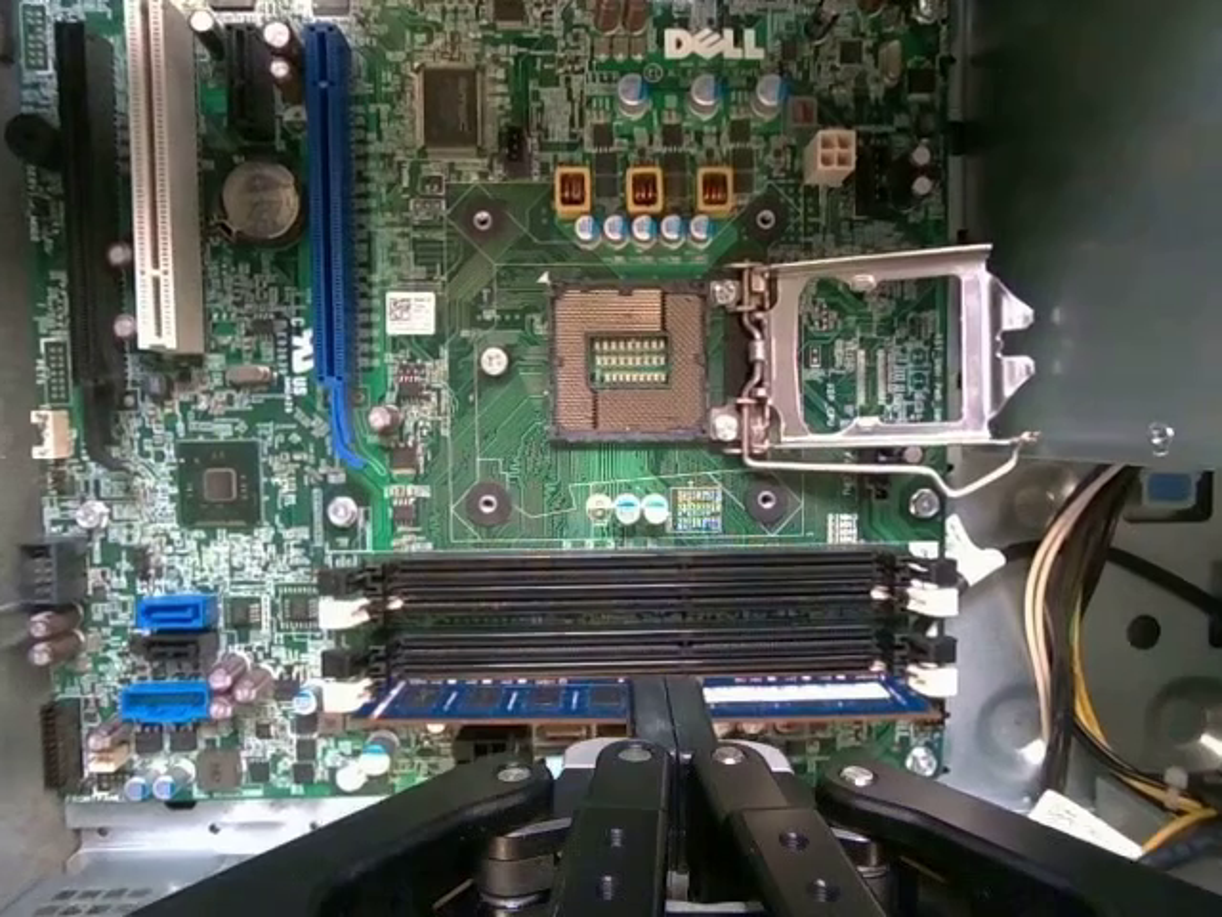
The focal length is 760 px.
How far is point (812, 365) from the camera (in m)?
0.203
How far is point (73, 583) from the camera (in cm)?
19.6
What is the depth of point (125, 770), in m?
0.204
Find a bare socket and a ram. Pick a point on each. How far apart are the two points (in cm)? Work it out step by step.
Bare socket: at (629, 360), depth ~ 20.2 cm
Ram: at (590, 700), depth ~ 18.6 cm
Gap across the image ~ 8.6 cm
Depth gap = 20.2 - 18.6 = 1.6 cm
Total distance = sqrt(gap across the image**2 + depth gap**2) = sqrt(8.6**2 + 1.6**2) = 8.7 cm
